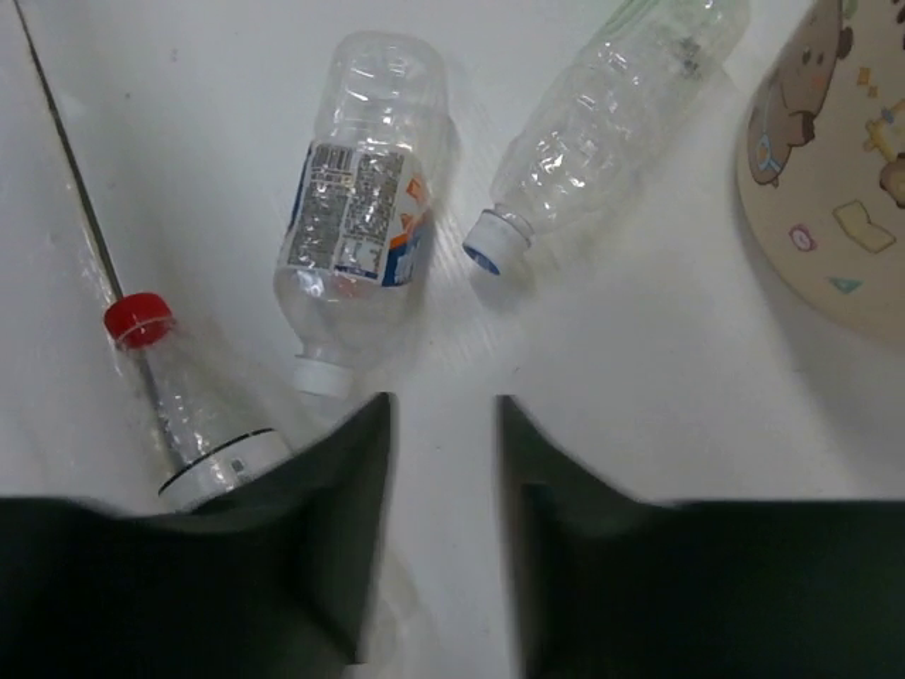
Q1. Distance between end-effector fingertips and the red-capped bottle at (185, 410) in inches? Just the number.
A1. 9

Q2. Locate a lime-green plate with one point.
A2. not found

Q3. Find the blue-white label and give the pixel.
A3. (361, 228)

